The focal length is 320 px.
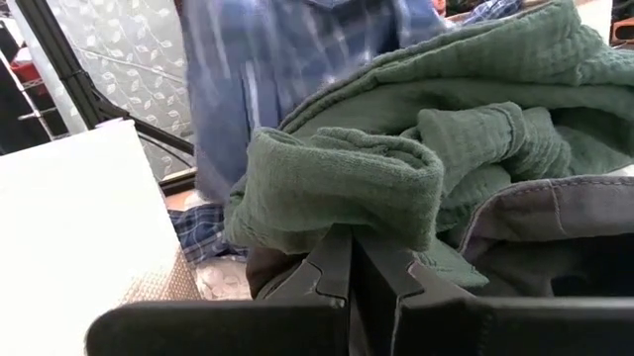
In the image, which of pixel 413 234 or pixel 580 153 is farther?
pixel 580 153

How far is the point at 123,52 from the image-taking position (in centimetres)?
137.7

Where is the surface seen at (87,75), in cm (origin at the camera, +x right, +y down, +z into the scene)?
(-39.6, -17.9, 54.7)

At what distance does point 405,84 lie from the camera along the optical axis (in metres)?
0.162

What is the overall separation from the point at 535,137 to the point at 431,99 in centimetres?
5.2

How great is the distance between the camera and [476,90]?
0.159 m

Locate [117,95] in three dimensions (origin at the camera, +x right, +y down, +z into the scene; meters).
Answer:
(-0.890, -0.374, 1.415)

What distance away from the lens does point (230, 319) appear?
33 mm

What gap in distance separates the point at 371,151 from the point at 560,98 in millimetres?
122

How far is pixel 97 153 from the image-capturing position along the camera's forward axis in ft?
0.604

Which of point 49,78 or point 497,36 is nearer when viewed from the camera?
point 497,36

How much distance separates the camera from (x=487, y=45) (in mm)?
143

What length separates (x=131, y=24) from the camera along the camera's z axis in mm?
1357

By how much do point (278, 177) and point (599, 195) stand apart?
0.457ft

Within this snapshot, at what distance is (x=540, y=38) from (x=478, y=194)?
75mm

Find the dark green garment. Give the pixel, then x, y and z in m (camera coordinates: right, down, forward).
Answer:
(341, 202), at (0.008, 0.007, 0.105)

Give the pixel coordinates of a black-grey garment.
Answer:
(555, 214)

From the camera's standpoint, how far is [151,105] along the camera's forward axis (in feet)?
4.847

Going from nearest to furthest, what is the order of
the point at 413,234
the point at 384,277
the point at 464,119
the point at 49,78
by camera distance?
the point at 384,277
the point at 413,234
the point at 464,119
the point at 49,78
